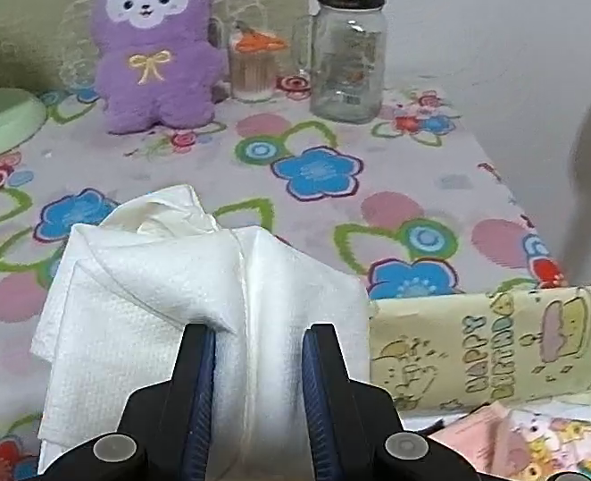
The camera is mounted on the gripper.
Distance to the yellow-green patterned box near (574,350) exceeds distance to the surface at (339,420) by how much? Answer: 172mm
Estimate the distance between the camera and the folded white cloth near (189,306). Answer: 116mm
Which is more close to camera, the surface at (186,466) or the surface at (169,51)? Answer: The surface at (186,466)
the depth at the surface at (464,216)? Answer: 456mm
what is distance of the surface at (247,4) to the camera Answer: 629mm
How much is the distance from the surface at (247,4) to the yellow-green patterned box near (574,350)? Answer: 545mm
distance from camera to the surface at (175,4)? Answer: 535mm
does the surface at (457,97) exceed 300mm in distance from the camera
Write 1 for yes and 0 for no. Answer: 1
